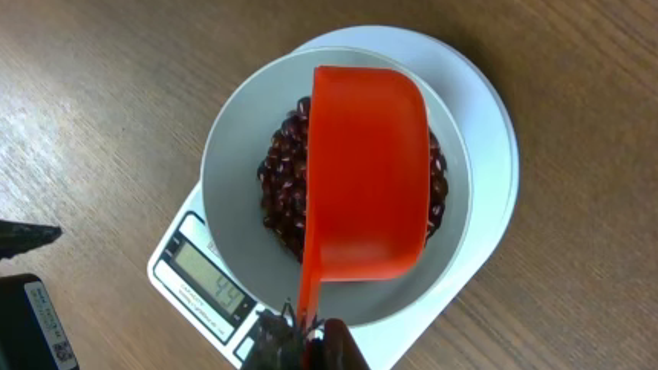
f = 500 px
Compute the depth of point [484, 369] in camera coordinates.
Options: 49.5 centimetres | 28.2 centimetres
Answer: 28.2 centimetres
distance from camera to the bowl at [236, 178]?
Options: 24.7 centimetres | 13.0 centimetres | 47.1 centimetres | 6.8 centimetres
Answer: 24.7 centimetres
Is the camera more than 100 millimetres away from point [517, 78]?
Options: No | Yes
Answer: Yes
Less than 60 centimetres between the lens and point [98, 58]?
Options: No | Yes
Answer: Yes
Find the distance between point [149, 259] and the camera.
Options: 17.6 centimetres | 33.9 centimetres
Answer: 33.9 centimetres
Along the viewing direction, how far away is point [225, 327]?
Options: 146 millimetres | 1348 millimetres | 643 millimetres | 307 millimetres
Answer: 307 millimetres
